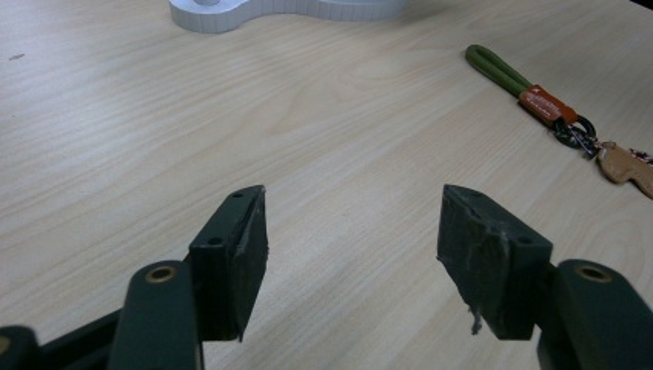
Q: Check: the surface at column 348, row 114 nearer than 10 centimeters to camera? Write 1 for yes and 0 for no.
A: 0
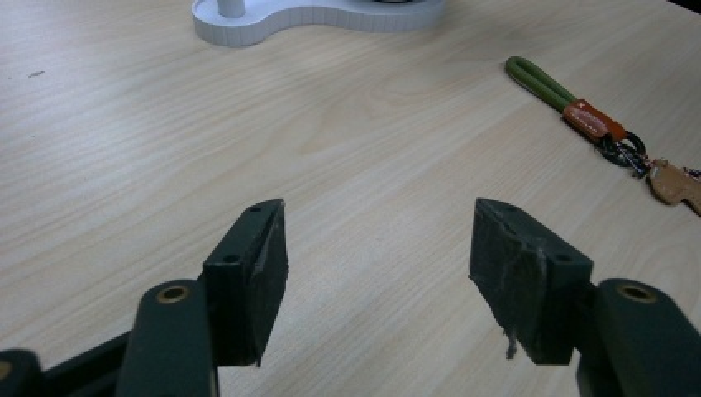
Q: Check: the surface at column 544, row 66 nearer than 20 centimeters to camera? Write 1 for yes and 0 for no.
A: 0
